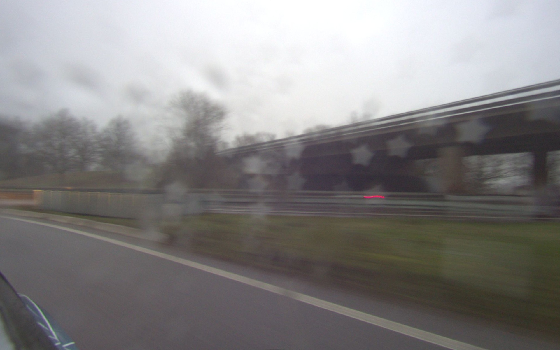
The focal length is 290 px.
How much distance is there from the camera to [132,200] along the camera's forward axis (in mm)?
9436

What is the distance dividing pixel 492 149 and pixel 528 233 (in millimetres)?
37151

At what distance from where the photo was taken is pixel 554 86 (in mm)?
17453

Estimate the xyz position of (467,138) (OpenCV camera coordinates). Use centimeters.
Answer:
(1790, -323, 2707)

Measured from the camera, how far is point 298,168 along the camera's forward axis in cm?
4692

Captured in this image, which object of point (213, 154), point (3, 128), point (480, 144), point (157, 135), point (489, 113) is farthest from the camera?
point (3, 128)

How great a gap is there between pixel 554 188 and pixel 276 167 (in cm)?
3268

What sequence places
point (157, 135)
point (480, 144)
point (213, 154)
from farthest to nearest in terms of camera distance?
1. point (157, 135)
2. point (213, 154)
3. point (480, 144)

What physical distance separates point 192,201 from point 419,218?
7.88 metres

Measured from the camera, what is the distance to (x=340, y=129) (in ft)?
102

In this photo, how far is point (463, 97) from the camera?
21.8 meters

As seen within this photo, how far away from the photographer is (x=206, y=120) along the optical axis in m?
43.3

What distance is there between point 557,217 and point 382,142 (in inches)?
757

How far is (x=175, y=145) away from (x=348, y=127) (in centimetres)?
2590

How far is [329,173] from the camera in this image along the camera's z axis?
148 feet

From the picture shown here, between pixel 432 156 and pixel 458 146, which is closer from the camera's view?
pixel 458 146

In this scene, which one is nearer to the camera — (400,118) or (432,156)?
(400,118)

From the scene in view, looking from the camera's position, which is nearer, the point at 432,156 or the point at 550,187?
the point at 550,187

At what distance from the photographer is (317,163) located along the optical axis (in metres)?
46.8

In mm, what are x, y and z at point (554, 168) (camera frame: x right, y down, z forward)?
(21743, -439, 22700)

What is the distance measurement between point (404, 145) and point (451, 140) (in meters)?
4.95

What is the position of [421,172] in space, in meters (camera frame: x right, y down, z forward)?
(22.41, -0.22, 44.69)

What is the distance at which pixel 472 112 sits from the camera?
20183 mm
